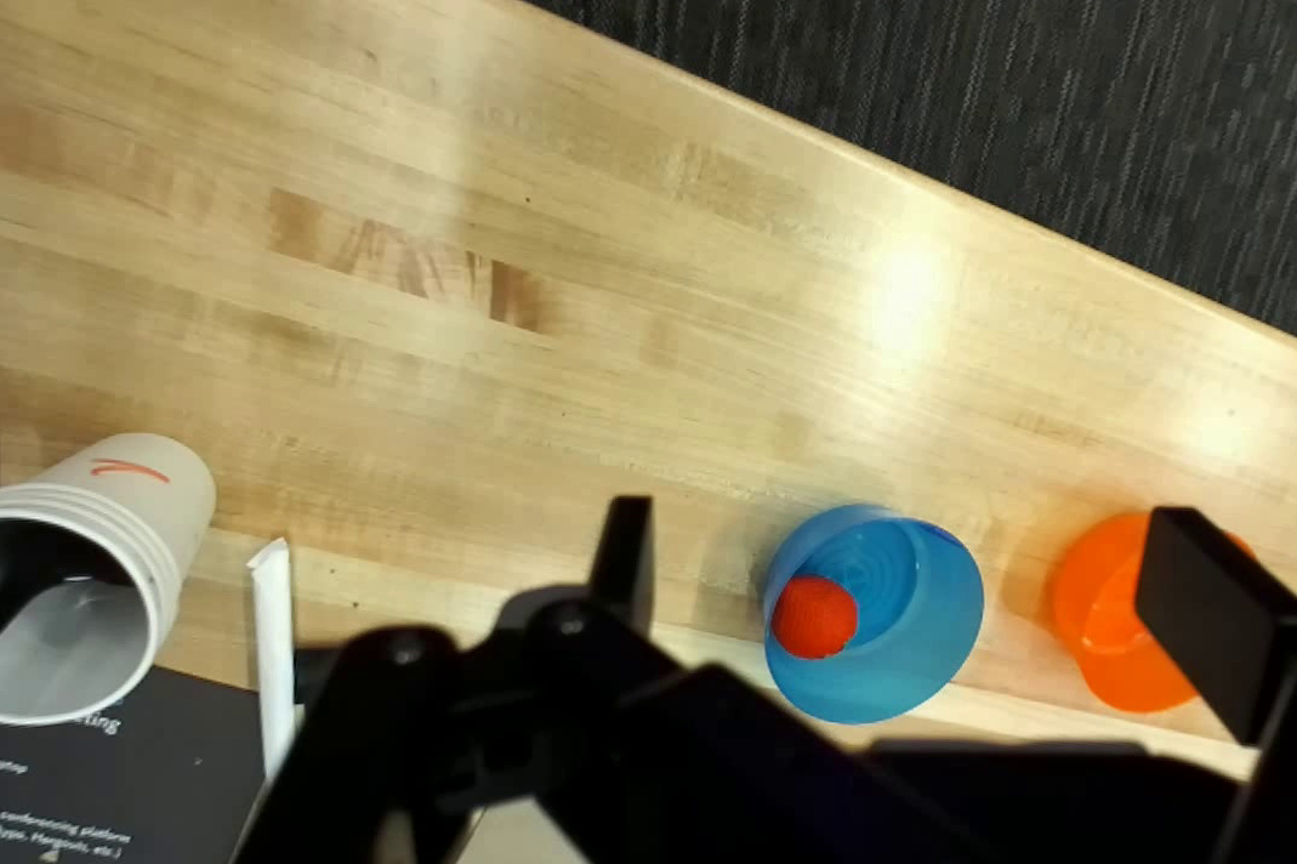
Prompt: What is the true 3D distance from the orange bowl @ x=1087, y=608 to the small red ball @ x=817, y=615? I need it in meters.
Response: Approximately 0.166 meters

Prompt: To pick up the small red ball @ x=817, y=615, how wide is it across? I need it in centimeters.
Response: Approximately 4.2 centimeters

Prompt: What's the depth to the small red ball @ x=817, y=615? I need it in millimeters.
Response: Approximately 449 millimeters

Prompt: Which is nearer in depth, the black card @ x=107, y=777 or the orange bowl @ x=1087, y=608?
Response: The black card

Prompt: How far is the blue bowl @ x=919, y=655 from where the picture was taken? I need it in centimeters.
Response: Approximately 49.4 centimeters

